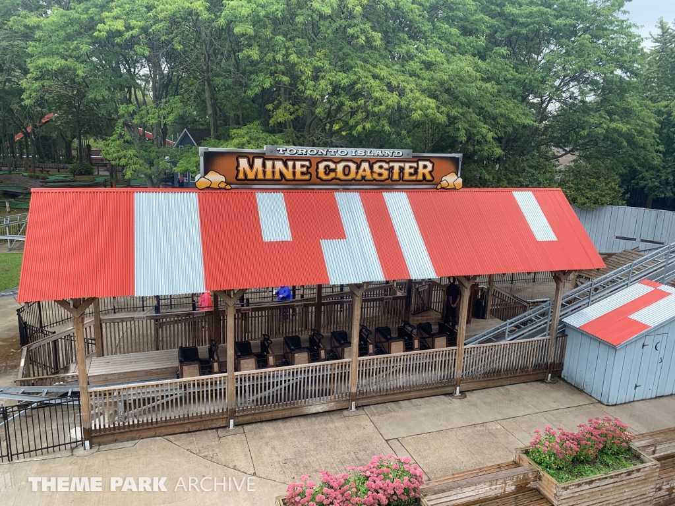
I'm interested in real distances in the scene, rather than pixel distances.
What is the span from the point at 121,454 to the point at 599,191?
26.7 meters

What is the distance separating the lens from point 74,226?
9125 mm

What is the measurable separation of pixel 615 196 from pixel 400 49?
15580 millimetres

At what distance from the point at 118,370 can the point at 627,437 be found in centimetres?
990

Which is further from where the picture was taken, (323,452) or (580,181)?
(580,181)

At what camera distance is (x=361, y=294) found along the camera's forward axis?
10.2 m

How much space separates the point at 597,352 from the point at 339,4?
15481 millimetres

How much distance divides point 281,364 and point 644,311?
348 inches

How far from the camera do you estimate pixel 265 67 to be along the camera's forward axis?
18.7 m

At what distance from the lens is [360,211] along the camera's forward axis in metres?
11.4

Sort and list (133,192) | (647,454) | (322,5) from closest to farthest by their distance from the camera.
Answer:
(647,454)
(133,192)
(322,5)

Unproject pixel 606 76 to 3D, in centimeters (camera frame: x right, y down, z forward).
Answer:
(1326, -872, 2423)

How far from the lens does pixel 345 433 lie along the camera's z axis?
995cm

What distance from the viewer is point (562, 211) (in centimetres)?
1296

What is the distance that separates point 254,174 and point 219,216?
1363 millimetres

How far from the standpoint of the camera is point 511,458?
30.8ft

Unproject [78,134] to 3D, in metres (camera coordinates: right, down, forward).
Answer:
(-24.92, -11.37, 47.28)

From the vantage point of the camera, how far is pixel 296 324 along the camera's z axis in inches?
546

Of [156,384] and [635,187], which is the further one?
[635,187]

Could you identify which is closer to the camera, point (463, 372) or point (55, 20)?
point (463, 372)

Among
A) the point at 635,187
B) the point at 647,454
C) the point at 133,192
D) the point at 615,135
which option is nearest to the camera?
the point at 647,454

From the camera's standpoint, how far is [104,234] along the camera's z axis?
9195 millimetres

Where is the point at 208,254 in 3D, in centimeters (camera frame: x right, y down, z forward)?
(-250, 3, 953)
